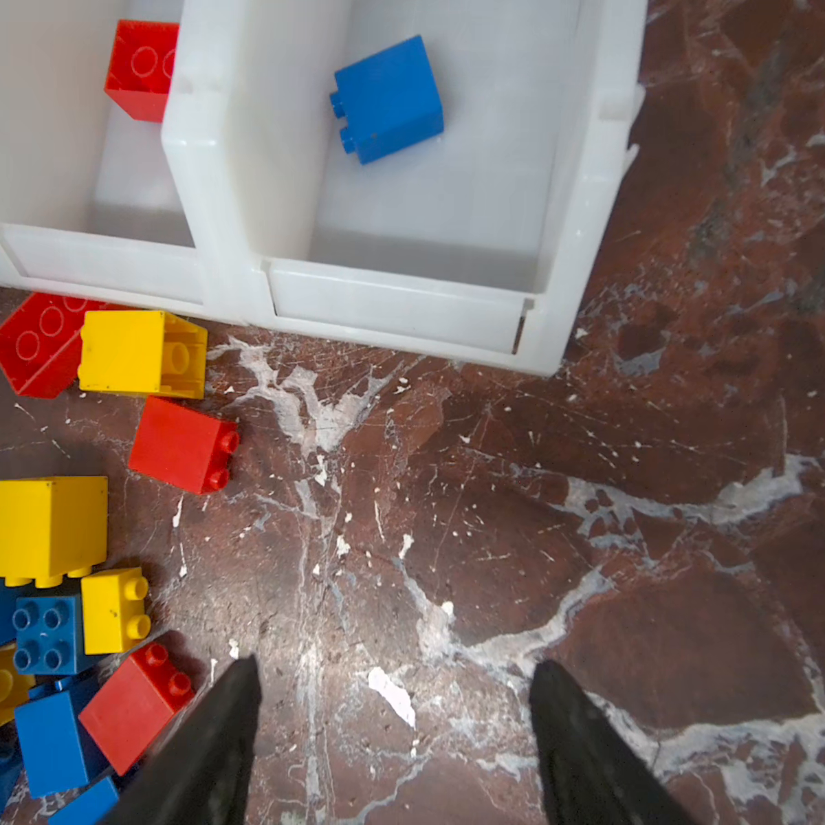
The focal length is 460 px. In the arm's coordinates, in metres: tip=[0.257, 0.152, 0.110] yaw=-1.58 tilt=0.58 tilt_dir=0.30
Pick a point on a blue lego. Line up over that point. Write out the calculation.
Blue lego: pixel (385, 98)
Going straight down, the gripper lands at: (442, 565)
Gap right in the picture ≈ -0.021 m
Gap up in the picture ≈ 0.180 m
Picture right, in the arm's axes = (cos(yaw), sin(yaw)) = (cos(-1.58), sin(-1.58)) = (-0.009, -1.000)
Picture up, in the arm's axes = (-sin(yaw), cos(yaw)) = (1.000, -0.009)
Move = gap right × picture right + gap up × picture up = -0.021 × (-0.009, -1.000) + 0.180 × (1.000, -0.009) = (0.180, 0.019) m
Goal = tip + move = (0.257, 0.152) + (0.180, 0.019) = (0.437, 0.171) m
Length of the move = √(0.180² + 0.019²) = 0.181 m
Lined up before moving (within 0.02 m)? 0.181 ≥ 0.02, so no
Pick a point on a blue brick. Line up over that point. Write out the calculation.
Blue brick: pixel (45, 620)
Going straight down, the gripper lands at: (442, 565)
Gap right in the picture ≈ -0.172 m
Gap up in the picture ≈ -0.025 m
Picture right, in the arm's axes = (cos(yaw), sin(yaw)) = (cos(-1.58), sin(-1.58)) = (-0.009, -1.000)
Picture up, in the arm's axes = (-sin(yaw), cos(yaw)) = (1.000, -0.009)
Move = gap right × picture right + gap up × picture up = -0.172 × (-0.009, -1.000) + (-0.025) × (1.000, -0.009) = (-0.023, 0.172) m
Goal = tip + move = (0.257, 0.152) + (-0.023, 0.172) = (0.234, 0.324) m
Length of the move = √((-0.023)² + 0.172²) = 0.174 m
Lined up before moving (within 0.02 m)? 0.174 ≥ 0.02, so no
